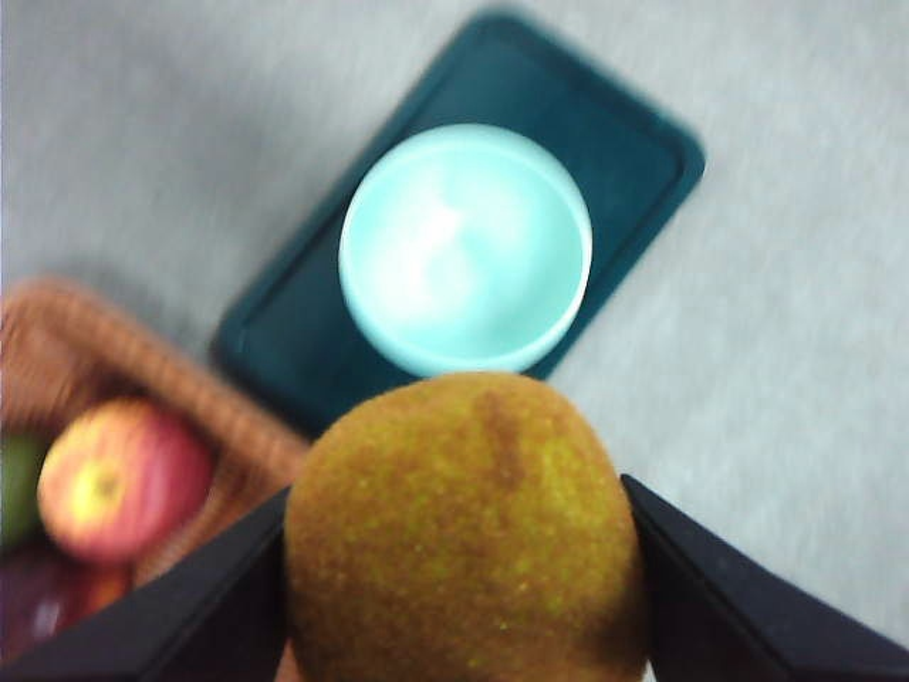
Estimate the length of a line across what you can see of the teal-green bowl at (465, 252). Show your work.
Physical span ~ 12.5 cm
Edges: (340, 250), (590, 250)
Apparent span = 590 - 340 = 250 px
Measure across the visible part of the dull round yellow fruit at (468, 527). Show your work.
Physical span ~ 5.2 cm
Edges: (286, 527), (632, 527)
Apparent span = 632 - 286 = 346 px
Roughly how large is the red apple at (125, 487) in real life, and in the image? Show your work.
Physical span ~ 6.6 cm
Edges: (67, 428), (170, 532)
Apparent span = sqrt((170 - 67)**2 + (532 - 428)**2) = 146 px
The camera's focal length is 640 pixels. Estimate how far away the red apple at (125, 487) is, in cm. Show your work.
Depth = focal length * physical span / apparent span = 640 * 6.6 / 146 = 28.9 cm
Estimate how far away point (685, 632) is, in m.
0.092
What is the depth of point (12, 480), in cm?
30.8
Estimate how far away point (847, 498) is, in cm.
35.2
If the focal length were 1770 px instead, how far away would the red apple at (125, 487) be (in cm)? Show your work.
Depth = focal length * physical span / apparent span = 1770 * 6.6 / 146 = 80.0 cm
